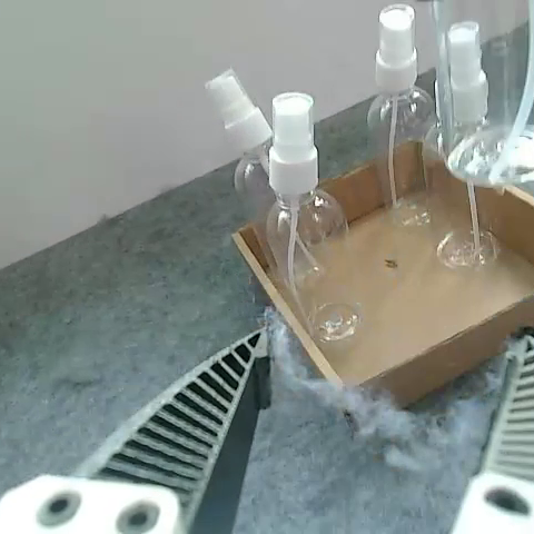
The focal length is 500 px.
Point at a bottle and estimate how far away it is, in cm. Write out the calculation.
Location: (307, 223)
Edge pixels: (267, 223), (343, 212)
Size in pixels = sqrt((343 - 267)^2 + (223 - 212)^2) = 77 px
Real size ≈ 3.9 cm
Depth = focal length * real size / size in pixels = 500 * 3.9 / 77 = 25.3 cm
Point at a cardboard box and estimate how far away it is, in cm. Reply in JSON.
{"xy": [437, 319], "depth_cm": 28.7}
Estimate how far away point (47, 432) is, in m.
0.311
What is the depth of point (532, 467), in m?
0.078
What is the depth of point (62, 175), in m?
0.440
